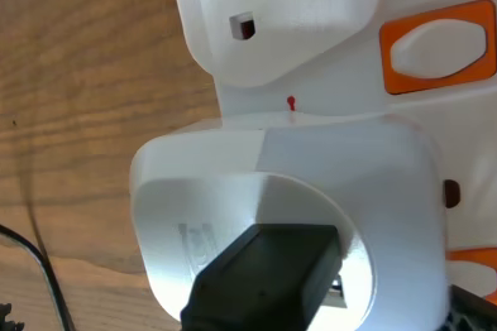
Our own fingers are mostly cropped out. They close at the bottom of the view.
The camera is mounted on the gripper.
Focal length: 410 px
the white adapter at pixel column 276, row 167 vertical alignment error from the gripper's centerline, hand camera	0.042 m up
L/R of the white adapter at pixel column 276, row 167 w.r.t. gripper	right
